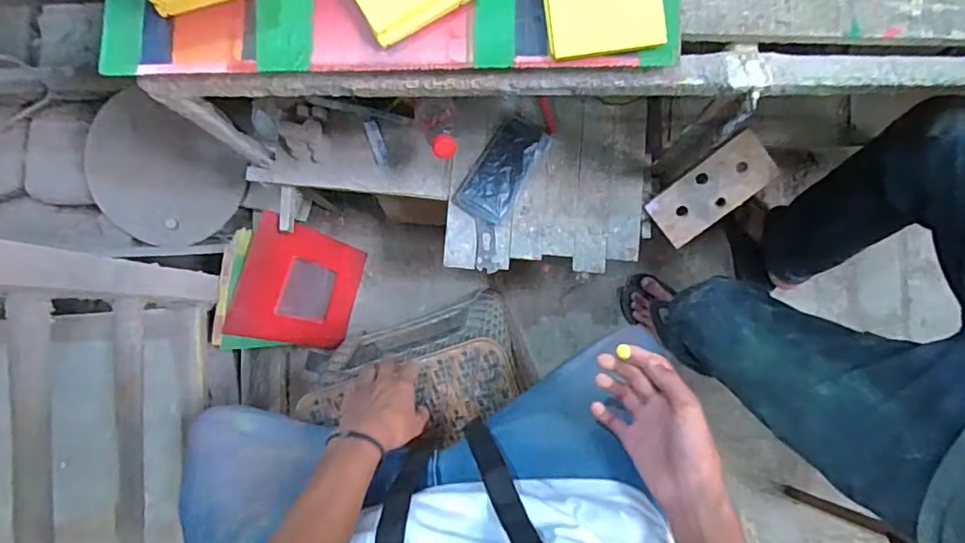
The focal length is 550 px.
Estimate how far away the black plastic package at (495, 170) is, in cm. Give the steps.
Edge pixels: (529, 122), (472, 217)
Physical size ≈ 17.4 cm
Size in the image = √((529 − 472)² + (217 − 122)²) = 111 px
Distance from the camera = focal length × physical size ÷ size in the image = 550 × 17.4 ÷ 111 = 86.2 cm
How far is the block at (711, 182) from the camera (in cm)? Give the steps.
Edge pixels: (659, 229), (766, 149)
Physical size ≈ 20.8 cm
Size in the image = √((766 − 659)² + (229 − 149)²) = 134 px
Distance from the camera = focal length × physical size ÷ size in the image = 550 × 20.8 ÷ 134 = 85.4 cm
